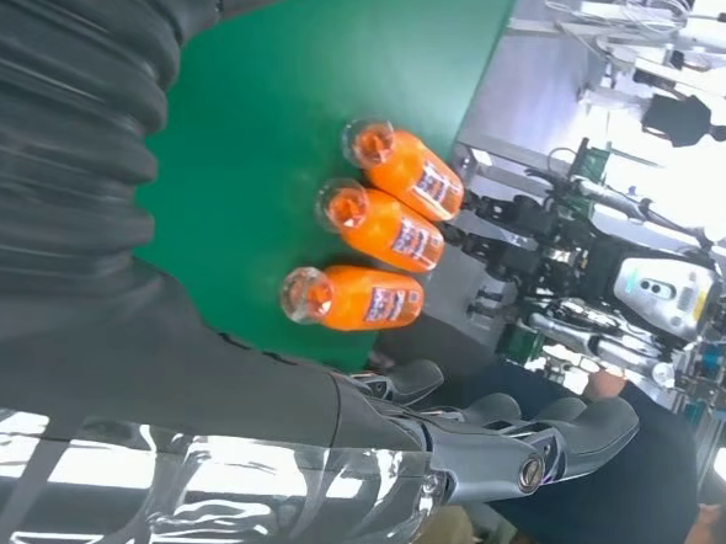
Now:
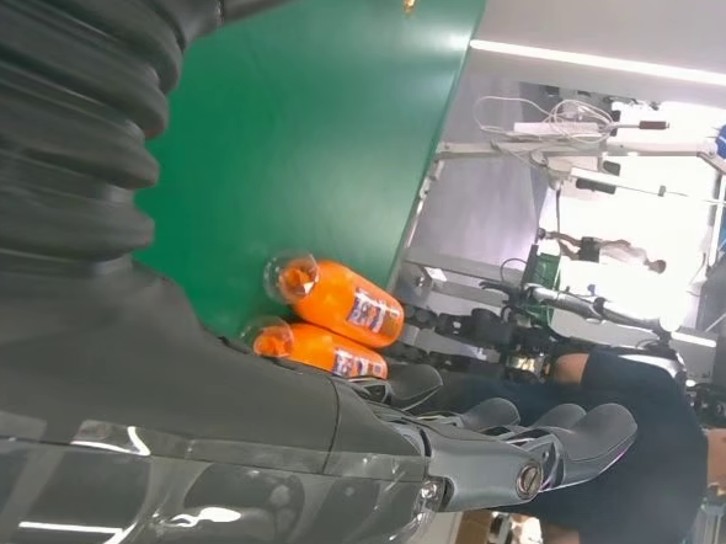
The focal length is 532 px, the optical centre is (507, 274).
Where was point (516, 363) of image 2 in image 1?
[552, 254]
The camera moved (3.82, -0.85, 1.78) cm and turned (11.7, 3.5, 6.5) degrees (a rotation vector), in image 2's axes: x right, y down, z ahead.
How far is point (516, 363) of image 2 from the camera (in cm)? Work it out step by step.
In image 1: (552, 254)
Lens distortion: small
With the camera's turn undone = (552, 254) rotated by (-11.7, -3.5, -6.5) degrees = (523, 360)
Parallax in x = 523 - 516 = 7 px, too small to triangulate
Depth by eye ≈ 230.0 cm
